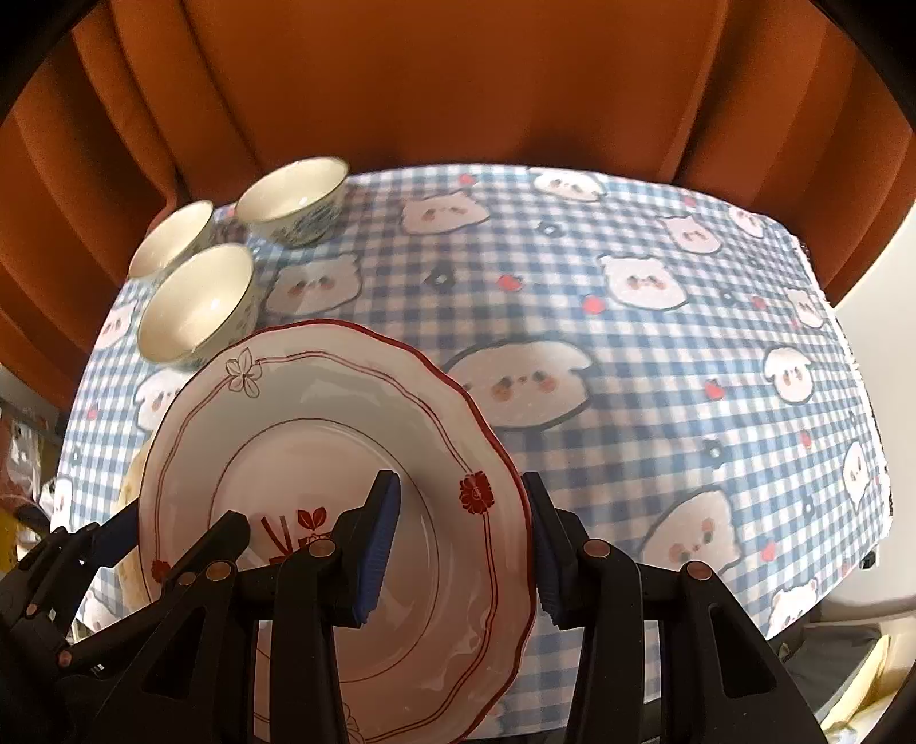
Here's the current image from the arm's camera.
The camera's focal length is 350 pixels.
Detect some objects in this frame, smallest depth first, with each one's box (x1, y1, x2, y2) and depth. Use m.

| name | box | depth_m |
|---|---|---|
| cream bowl | [137, 243, 259, 370] | 0.260 |
| blue checkered tablecloth | [59, 165, 891, 735] | 0.273 |
| cream bowl | [235, 157, 349, 248] | 0.331 |

